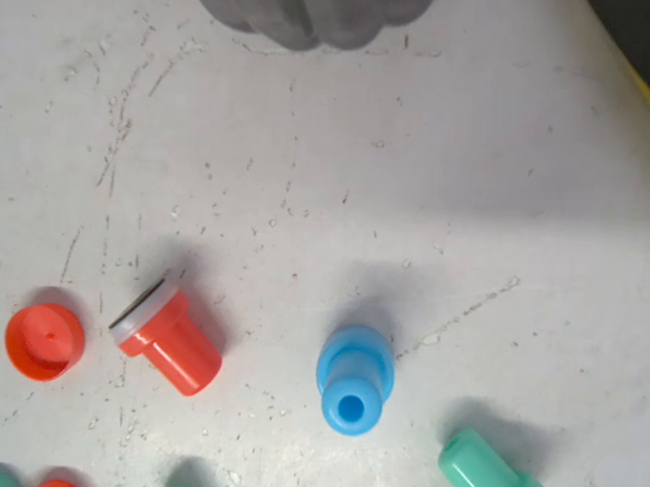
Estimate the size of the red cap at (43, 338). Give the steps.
Actual size ~ 2.6 cm
Opposite edges: (28, 307), (61, 373)
Size in the image = sqrt((61 - 28)**2 + (373 - 307)**2) = 74 px
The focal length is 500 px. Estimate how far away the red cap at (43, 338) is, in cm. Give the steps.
Distance = focal length * actual size / size in the image = 500 * 2.6 / 74 = 17.6 cm
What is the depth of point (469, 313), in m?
0.175
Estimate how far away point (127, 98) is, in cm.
17.5
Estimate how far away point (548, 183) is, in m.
0.167
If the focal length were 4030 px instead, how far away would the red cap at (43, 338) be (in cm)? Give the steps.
Distance = focal length * actual size / size in the image = 4030 * 2.6 / 74 = 141.6 cm
